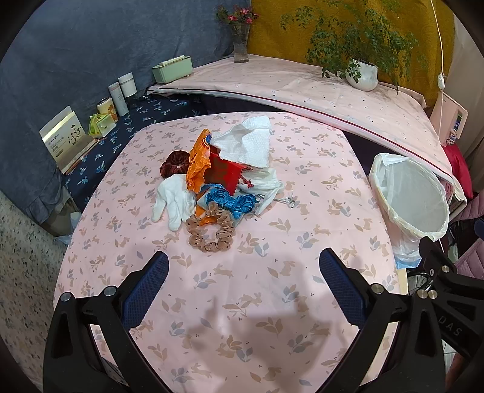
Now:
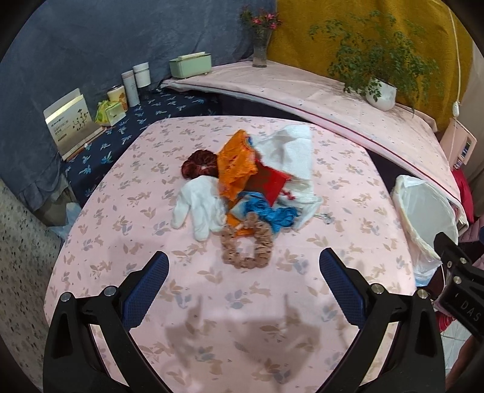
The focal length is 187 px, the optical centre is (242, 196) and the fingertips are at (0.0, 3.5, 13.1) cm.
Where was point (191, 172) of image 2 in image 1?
[167, 172]
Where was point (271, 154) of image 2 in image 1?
[234, 147]
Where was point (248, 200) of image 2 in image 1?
[210, 191]
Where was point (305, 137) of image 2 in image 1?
[263, 128]
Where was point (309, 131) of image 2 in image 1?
[267, 121]
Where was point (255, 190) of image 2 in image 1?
[215, 182]
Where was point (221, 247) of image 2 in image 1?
[189, 234]
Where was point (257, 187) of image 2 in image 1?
[217, 179]
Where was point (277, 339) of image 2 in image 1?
[238, 317]
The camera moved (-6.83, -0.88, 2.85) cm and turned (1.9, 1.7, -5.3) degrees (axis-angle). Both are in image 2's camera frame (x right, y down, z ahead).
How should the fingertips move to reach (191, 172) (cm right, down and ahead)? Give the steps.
In image 1: (167, 172)
Lens distortion: too large to triangulate
Depth ≈ 33.3 cm
Right of the camera ≈ -9.5 cm
Down from the camera ≈ -4.4 cm
Offset = (right, down, depth) - fingertips = (-9.5, -4.4, 33.3) - (0.0, 3.5, 13.1) = (-9.5, -7.9, 20.2) cm
Between the fingers? no
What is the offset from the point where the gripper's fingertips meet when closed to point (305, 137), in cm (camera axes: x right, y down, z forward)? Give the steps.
In image 1: (263, 128)
Lens distortion: too large to triangulate
Depth ≈ 28.8 cm
Right of the camera ≈ 10.6 cm
Down from the camera ≈ -9.8 cm
Offset = (right, down, depth) - fingertips = (10.6, -9.8, 28.8) - (0.0, 3.5, 13.1) = (10.6, -13.3, 15.7) cm
Between the fingers? no
